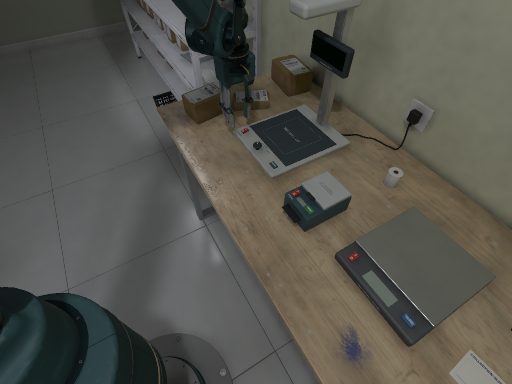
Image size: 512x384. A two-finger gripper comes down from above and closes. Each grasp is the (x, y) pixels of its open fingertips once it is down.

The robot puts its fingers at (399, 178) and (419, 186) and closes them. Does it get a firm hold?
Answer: No

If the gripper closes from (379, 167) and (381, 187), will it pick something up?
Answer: No

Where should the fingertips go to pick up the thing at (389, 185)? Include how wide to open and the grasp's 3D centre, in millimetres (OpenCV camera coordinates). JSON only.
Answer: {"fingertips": [[382, 174], [402, 183]], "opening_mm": 64, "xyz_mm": [437, -42, 905]}

